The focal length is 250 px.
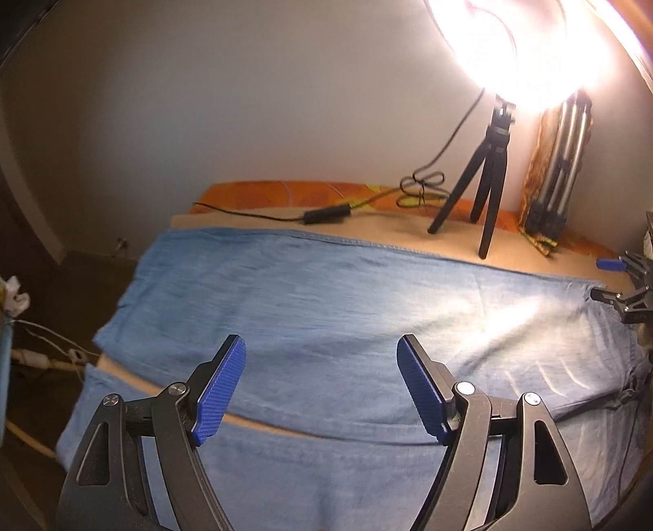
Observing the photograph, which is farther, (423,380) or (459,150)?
(459,150)

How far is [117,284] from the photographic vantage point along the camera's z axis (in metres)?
0.750

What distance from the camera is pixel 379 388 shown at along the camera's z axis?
21.9 cm

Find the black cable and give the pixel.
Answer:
(327, 213)

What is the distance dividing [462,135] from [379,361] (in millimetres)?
385

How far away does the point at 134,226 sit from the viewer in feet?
2.165

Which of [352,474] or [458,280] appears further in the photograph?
[458,280]

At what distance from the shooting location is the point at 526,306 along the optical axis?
26.8 centimetres

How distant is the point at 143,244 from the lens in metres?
0.726

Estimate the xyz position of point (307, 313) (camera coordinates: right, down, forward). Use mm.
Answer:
(-16, 47, 277)

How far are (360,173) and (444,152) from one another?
0.535ft

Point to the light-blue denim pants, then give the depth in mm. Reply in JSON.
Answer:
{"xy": [327, 310], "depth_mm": 279}

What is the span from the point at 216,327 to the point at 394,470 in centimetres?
23.5

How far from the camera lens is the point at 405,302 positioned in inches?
11.16

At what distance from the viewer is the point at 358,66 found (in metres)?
0.287

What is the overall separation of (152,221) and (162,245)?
401 mm

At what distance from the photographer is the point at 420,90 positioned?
297mm

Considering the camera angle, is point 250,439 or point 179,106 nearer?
point 250,439

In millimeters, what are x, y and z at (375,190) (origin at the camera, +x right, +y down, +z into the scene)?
(99, -148, 439)

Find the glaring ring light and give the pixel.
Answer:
[522,41]

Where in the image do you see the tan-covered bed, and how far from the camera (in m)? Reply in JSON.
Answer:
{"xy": [530, 257], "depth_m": 0.329}
